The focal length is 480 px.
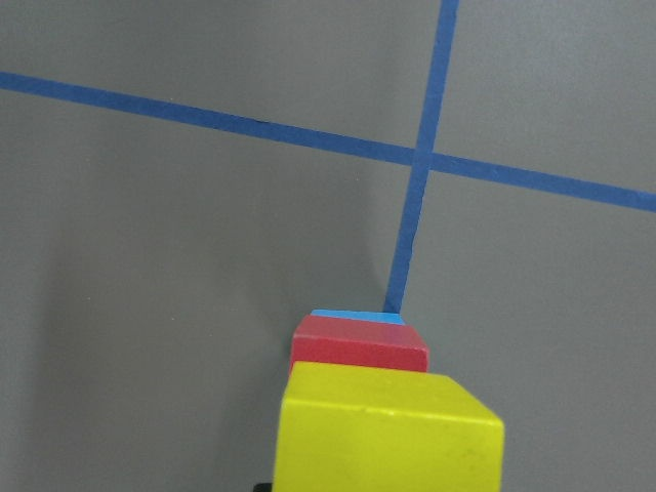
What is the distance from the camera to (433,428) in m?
0.125

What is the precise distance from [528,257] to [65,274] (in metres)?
0.266

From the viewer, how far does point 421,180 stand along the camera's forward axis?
0.883 feet

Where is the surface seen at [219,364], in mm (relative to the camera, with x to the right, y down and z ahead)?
(-63, 67, 276)

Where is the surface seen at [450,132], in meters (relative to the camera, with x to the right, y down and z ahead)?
(0.069, -0.065, 0.268)

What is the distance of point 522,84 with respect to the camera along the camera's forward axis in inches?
10.47

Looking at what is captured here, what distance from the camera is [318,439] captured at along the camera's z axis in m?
0.125

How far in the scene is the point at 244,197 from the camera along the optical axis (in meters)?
0.273

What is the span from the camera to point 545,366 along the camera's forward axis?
0.268m

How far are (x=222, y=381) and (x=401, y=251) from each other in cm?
12.7

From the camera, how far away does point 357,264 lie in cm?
27.1

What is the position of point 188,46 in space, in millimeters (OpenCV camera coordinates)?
(-80, -116, 273)

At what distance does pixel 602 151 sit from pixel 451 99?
0.089 m

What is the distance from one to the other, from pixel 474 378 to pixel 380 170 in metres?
0.129

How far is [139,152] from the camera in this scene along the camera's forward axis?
0.902 feet

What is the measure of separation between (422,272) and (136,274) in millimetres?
165

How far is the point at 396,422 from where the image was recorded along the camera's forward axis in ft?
0.411

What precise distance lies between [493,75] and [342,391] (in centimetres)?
20.9
